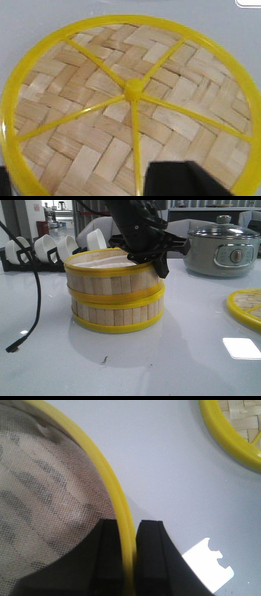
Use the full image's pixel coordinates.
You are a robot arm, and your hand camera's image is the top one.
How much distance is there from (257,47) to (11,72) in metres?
0.238

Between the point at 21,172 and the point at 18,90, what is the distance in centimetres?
7.2

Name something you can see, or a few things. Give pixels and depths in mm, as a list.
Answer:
- woven lid (133, 127): 322 mm

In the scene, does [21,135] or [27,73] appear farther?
[27,73]

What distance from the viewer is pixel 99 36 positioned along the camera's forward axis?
15.28 inches

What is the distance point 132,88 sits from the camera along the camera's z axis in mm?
332

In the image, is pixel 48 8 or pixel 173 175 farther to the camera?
pixel 48 8

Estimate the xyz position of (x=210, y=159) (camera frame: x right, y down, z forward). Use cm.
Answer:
(5.7, 4.4, 32.7)

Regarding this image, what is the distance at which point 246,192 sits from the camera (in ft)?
1.067

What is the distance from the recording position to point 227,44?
433 mm

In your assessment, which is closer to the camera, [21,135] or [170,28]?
[21,135]

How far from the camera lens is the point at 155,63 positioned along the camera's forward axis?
364mm

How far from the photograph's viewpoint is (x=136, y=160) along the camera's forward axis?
311 millimetres

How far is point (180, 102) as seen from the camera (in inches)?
13.54

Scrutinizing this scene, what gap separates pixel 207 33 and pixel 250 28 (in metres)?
0.044

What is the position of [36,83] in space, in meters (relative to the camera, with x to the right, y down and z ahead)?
(-0.078, -0.012, 0.350)

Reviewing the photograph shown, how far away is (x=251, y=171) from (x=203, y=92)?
69 mm

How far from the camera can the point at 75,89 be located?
34.1 centimetres
